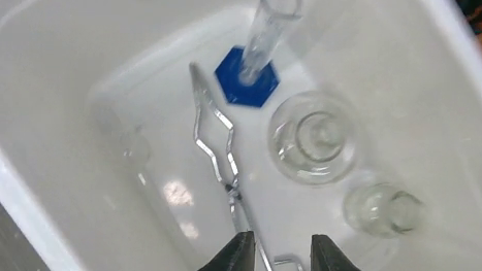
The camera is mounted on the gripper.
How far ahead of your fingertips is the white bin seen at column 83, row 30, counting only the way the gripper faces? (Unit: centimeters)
17.4 cm
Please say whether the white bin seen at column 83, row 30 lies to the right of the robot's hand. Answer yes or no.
no
